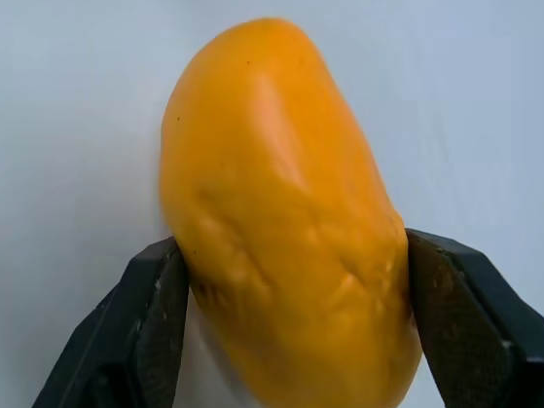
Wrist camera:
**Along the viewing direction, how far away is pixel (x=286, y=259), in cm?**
7

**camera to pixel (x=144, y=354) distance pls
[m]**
0.06

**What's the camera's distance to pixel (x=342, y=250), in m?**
0.07

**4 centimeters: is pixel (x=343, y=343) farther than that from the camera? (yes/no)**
Yes

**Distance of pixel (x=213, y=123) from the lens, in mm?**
73

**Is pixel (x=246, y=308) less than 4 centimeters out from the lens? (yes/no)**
No

